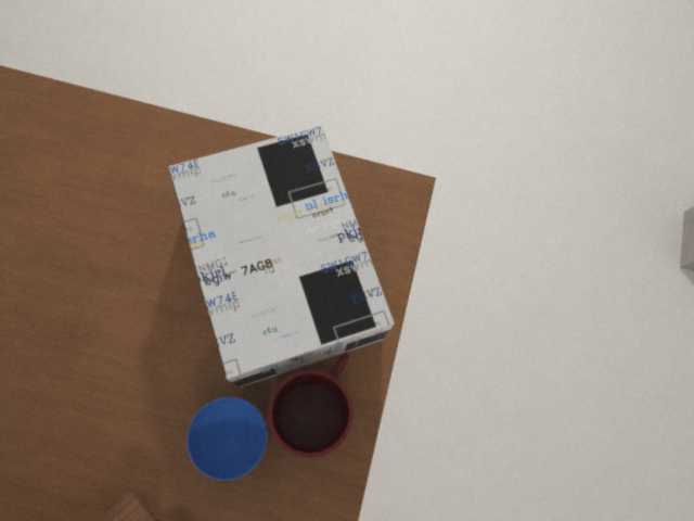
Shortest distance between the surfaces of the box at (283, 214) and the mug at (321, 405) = 6 mm
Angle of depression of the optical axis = 72 deg
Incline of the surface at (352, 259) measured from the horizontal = 0 deg
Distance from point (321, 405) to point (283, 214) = 225 mm
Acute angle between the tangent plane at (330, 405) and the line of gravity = 90 deg
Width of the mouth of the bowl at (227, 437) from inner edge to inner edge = 83 mm
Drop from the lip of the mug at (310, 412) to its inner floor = 79 mm
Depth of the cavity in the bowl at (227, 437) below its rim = 35 mm
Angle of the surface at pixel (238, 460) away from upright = 53 deg
